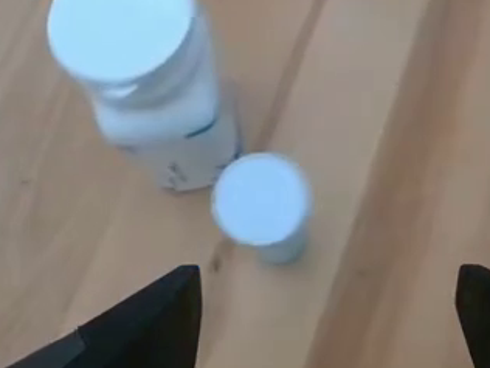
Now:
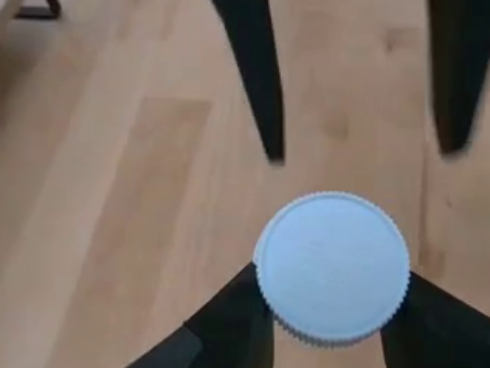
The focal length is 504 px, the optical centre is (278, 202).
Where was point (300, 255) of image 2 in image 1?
moved
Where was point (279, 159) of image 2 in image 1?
moved
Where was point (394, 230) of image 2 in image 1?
moved
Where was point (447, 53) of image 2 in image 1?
moved
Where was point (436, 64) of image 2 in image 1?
moved
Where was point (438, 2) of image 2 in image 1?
moved
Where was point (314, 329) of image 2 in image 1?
moved
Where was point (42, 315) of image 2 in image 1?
out of view
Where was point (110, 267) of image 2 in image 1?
out of view
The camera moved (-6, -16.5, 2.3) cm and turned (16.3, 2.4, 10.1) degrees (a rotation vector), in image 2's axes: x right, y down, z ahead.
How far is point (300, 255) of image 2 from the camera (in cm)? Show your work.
Match in image 1: it moved, so can't triangulate
Estimated depth ≈ 8.4 cm
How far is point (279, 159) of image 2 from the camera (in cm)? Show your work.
Match in image 1: it moved, so can't triangulate
Estimated depth ≈ 11.2 cm
